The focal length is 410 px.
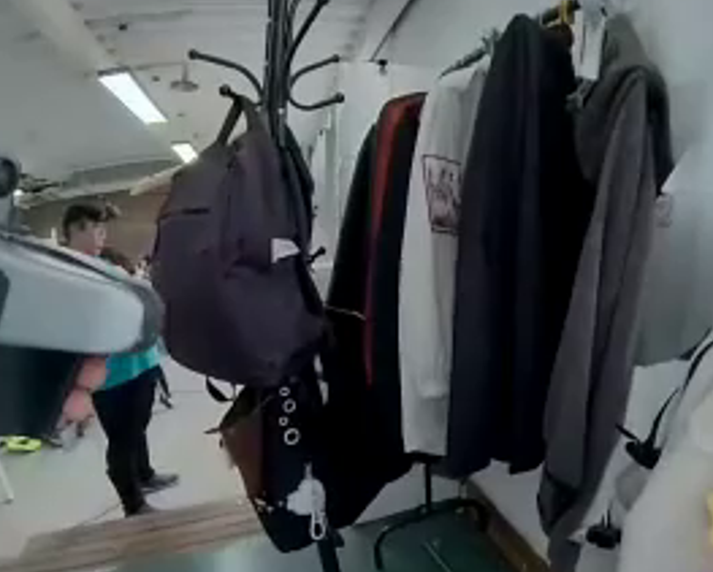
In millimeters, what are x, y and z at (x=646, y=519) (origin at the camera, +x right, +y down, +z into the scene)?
(239, 193, 247)

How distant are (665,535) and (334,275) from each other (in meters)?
0.858

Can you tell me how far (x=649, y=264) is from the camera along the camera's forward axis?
1.390 feet

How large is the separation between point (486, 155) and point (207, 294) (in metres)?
0.468

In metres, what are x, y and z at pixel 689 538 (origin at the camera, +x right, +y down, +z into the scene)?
(0.267, 0.202, 0.215)

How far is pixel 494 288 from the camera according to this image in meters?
0.545

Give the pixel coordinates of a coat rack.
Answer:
(286, 44)

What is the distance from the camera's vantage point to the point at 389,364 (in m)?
0.884

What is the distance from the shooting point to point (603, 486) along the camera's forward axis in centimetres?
42.5

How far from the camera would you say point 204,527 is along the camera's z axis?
1.715m

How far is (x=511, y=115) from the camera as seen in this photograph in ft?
1.790

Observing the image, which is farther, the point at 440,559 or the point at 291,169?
the point at 440,559

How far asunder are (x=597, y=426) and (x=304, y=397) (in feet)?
2.092

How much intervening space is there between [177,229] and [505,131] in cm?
52.1

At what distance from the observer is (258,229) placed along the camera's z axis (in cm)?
70.5

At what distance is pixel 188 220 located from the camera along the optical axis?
716 millimetres

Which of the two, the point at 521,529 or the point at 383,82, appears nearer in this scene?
the point at 521,529

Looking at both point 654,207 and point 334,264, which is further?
point 334,264
